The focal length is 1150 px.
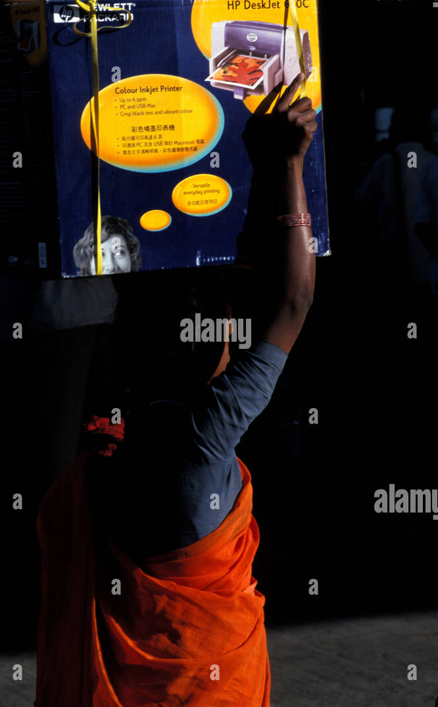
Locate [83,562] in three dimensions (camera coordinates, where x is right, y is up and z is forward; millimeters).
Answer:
(-293, -452, 2492)

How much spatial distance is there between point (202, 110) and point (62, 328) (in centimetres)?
265

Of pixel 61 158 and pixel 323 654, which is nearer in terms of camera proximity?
pixel 61 158

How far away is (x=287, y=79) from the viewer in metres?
2.33

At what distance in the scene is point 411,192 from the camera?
24.0 ft

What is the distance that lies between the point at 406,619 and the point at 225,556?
2.53 m

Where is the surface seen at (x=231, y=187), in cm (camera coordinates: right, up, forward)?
(2, 34, 235)

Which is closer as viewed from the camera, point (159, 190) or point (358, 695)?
point (159, 190)

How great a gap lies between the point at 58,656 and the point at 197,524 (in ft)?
1.67

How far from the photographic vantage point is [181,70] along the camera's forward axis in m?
2.26

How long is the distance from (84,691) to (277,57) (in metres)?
1.38

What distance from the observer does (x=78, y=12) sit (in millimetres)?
2201

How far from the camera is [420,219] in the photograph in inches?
239

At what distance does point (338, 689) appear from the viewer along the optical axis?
4141 mm

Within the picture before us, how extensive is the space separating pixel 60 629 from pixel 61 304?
2.40 meters

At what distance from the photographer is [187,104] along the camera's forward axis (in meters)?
2.28

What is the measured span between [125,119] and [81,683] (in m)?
1.19

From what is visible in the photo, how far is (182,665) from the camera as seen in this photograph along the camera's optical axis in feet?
7.79

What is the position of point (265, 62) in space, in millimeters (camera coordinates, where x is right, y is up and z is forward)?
(93, 582, 2305)

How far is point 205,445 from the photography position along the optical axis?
2.27m
